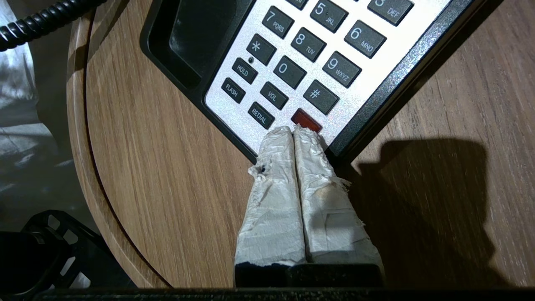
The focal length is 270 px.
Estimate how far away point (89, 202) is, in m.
0.24
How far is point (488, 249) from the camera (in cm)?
13.0
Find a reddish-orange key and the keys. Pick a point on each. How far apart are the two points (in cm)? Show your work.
Reddish-orange key: pixel (306, 119), depth ≈ 13.6 cm
Keys: pixel (288, 71), depth ≈ 13.8 cm
Offset in the image plane ≈ 2.6 cm
Depth offset = 13.8 − 13.6 = 0.2 cm
Total distance = √(offset in the image plane² + depth offset²) = √(2.6² + 0.2²) = 2.6 cm
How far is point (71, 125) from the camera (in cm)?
26.0
